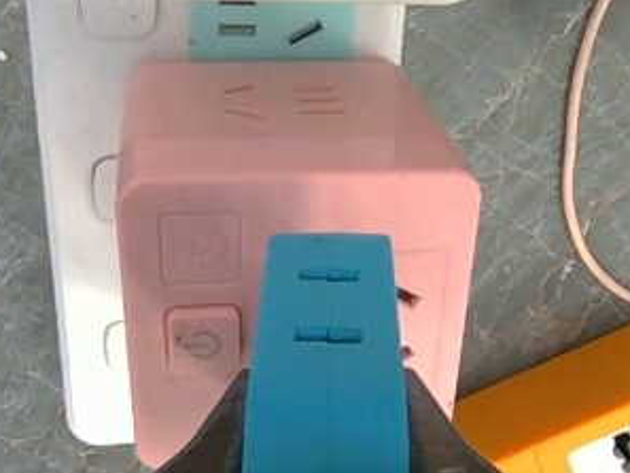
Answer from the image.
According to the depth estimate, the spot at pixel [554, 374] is 0.271 m from the camera.
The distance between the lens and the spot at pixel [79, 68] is 0.192 m.
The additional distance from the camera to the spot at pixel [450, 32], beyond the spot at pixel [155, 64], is 0.041 m.
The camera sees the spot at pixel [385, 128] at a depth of 0.163 m.
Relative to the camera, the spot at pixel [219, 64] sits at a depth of 0.190 m.
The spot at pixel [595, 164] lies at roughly 0.252 m from the camera.
